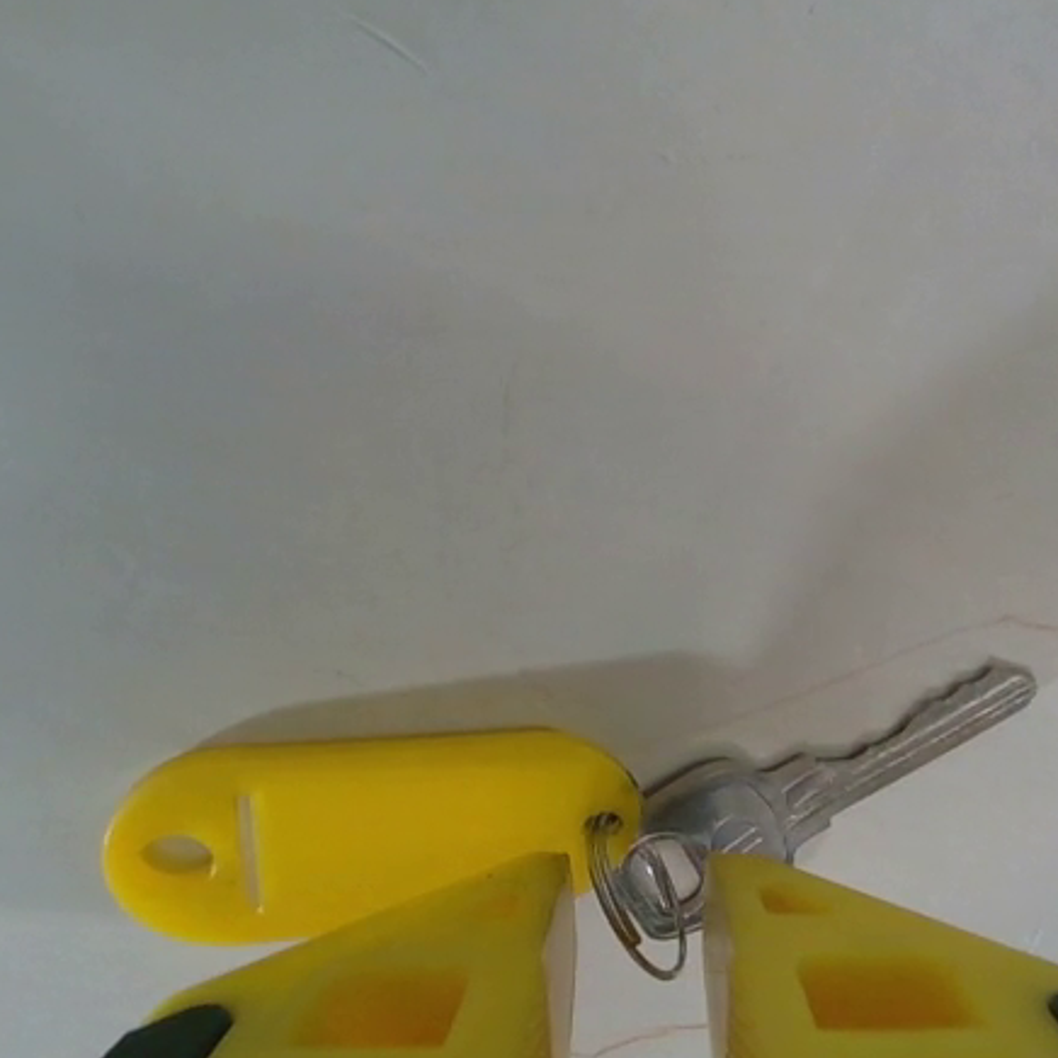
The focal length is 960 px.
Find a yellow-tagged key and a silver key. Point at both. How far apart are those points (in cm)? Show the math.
Yellow-tagged key: pixel (292, 840), depth: about 8.4 cm
Silver key: pixel (729, 804), depth: about 9.9 cm
Offset in the image plane: about 4.0 cm
Depth offset = 9.9 - 8.4 = 1.5 cm
Straight-line distance = sqrt(offset in the image plane^2 + depth offset^2) = sqrt(4.0^2 + 1.5^2) = 4.3 cm
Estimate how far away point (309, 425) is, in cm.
7.1
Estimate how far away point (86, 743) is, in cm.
7.8
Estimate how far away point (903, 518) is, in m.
0.092
